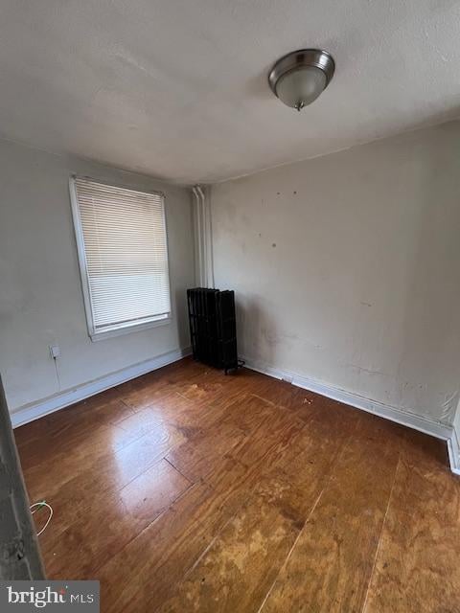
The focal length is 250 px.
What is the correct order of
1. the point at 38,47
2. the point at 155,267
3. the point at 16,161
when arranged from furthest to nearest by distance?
the point at 155,267 > the point at 16,161 > the point at 38,47

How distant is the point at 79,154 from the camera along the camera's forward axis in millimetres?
2111

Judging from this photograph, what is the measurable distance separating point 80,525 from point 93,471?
0.35 m

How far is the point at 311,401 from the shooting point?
2348mm

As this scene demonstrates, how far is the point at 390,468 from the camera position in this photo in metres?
1.61

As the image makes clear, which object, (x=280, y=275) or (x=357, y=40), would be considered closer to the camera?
(x=357, y=40)

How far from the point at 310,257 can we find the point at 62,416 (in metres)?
2.69

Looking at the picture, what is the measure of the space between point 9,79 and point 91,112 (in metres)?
0.38

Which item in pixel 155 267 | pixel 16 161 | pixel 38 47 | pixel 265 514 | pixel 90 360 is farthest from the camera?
pixel 155 267

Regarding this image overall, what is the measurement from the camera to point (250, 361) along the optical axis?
306cm

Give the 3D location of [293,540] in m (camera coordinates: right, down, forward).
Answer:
(0.32, 1.16, 1.22)

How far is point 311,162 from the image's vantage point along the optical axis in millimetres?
2225

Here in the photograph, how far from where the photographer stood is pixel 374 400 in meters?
2.17

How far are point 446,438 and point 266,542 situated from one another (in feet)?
5.21

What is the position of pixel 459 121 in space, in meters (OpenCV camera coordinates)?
(1.49, -1.20, 1.59)

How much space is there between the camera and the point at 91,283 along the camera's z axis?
2.41 meters

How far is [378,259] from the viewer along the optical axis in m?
1.99

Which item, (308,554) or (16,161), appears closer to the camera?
(308,554)

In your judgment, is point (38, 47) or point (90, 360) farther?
point (90, 360)

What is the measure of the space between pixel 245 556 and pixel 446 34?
95.1 inches

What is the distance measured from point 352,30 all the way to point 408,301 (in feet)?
5.46

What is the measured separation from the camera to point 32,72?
1.15 metres

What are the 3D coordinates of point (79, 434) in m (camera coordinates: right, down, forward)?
(-1.21, 1.03, 1.97)
